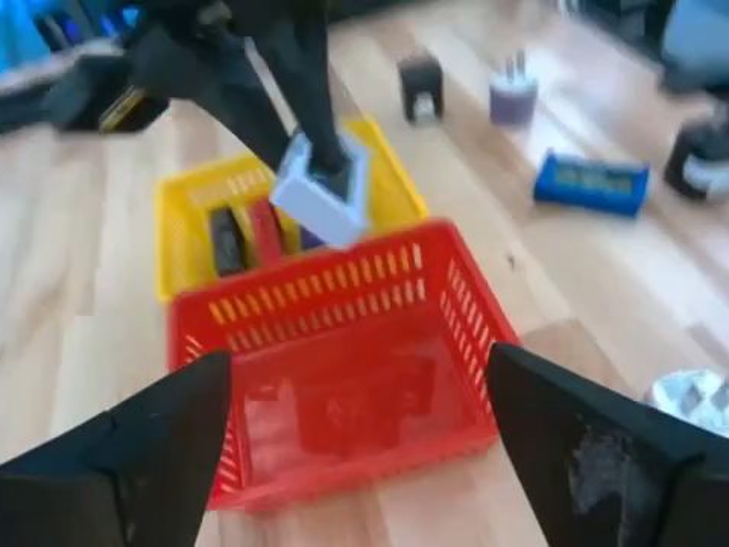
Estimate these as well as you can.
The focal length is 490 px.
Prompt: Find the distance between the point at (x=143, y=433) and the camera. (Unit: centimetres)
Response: 6.4 centimetres.

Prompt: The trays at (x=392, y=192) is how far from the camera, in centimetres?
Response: 30.9 centimetres.

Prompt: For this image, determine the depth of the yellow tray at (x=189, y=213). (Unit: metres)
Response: 0.330 metres.

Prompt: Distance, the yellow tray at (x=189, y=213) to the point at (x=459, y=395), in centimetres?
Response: 21.2 centimetres.

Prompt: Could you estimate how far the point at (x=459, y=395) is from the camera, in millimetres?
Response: 256 millimetres.

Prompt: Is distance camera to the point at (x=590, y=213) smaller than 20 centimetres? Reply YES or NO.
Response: NO.

